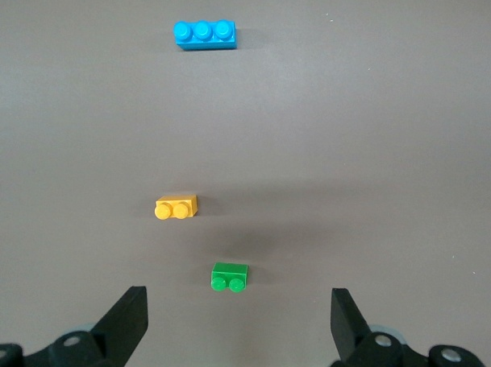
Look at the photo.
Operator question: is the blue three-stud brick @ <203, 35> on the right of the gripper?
no
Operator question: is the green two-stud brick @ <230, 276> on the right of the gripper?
no
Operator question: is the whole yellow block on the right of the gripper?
no
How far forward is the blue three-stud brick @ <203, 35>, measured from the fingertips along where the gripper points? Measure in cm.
34.3
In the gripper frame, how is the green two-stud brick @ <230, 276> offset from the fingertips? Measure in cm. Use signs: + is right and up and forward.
[-4.5, -15.1, 38.6]
